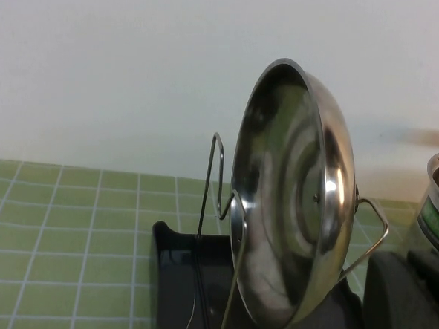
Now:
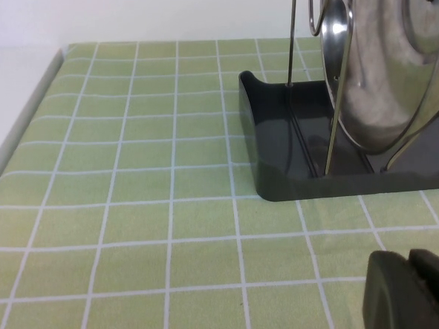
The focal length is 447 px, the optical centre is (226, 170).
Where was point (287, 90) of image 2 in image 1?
[195, 241]
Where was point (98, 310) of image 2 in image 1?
out of view
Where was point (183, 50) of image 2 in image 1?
[106, 180]
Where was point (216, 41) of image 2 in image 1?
[139, 175]
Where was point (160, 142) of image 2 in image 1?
[66, 285]
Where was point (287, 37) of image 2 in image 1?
[204, 180]
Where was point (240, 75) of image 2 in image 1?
[154, 225]
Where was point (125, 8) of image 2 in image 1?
[55, 136]
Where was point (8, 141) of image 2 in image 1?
out of view
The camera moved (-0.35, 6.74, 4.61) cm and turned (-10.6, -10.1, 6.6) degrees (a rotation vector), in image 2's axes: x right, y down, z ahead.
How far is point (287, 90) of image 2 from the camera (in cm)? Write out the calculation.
Same point in image 1: (195, 241)
Lens distortion: small
With the camera's turn undone = (195, 241) rotated by (10.6, 10.1, -6.6) degrees = (278, 156)
Parallax in y = 156 - 90 = 66 px
Pixels from centre = 156 - 170 = -14 px
Depth = (focal length * move down - pixels from centre * move ahead) / parallax = (447 * 6.74 - (-14) * 4.61) / 66 = (3012.78 - (-64.54)) / 66 = 3077.32 / 66 = 46.6 cm
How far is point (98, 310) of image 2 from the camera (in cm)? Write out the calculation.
Same point in image 1: out of view, so can't triangulate
Depth: about 28.8 cm
